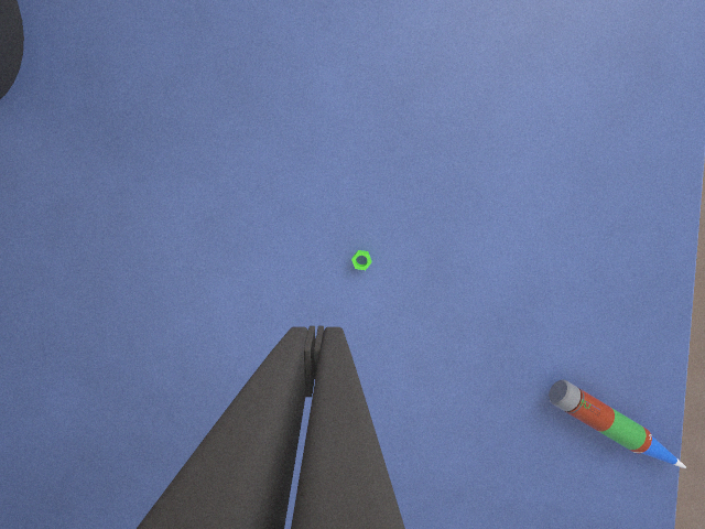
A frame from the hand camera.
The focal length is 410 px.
Measure the nut at (361,266) to the marker at (608,421), straight line. Answer in metres.
0.162
What's the range from the camera to the nut at (361,266)? Answer in metres.
0.224
From the viewpoint of this shot, is the marker at (608,421) under 0.31 meters away?
Yes
Has the surface at (461,137) got more than 0.1 meters of space between it and the camera?
Yes
How far is the surface at (534,44) from me, looking through this camera? Answer in metres.
0.196
The surface at (373,416) and the surface at (485,184): which of them is farther from the lens?
surface at (373,416)
please estimate depth for the surface at (203,117)
Answer in metres.
0.212
Camera-to-surface at (134,169) range? Answer in metres.
0.220
